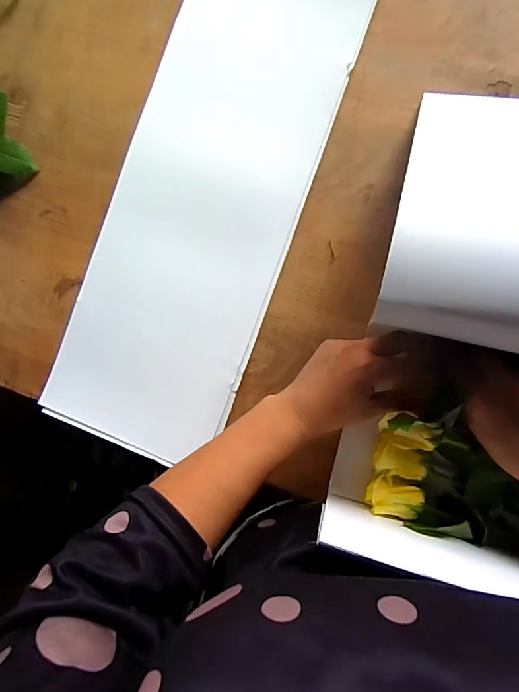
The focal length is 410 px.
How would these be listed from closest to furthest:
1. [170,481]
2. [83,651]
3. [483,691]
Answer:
1. [483,691]
2. [83,651]
3. [170,481]

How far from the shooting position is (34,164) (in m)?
0.488

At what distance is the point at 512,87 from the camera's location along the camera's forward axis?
40.2cm

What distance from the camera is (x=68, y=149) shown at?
484mm

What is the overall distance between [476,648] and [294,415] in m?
0.171

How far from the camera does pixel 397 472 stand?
0.334 m

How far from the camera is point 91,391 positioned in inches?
18.33

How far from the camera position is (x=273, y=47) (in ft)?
1.458

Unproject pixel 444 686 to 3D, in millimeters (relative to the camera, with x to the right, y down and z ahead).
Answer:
(78, 143, 171)

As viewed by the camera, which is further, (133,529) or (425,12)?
(425,12)

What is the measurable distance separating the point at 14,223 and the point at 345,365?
1.423 ft

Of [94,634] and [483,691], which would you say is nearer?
[483,691]

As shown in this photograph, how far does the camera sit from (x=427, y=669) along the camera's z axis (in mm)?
176

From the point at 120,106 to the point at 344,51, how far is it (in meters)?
0.257

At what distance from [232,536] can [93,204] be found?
0.398 m

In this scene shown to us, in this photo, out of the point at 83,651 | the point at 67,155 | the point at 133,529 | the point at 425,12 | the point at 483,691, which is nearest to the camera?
the point at 483,691

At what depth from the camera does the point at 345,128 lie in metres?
0.432

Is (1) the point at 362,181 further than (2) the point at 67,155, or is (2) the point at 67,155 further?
(2) the point at 67,155

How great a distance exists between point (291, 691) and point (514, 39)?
56.6 cm

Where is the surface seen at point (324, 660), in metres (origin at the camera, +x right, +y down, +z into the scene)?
(0.029, 0.138, 0.180)

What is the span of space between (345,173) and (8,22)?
0.444 meters

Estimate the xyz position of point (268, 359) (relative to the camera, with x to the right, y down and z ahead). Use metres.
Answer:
(0.010, 0.014, 0.442)

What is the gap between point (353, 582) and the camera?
22.2cm
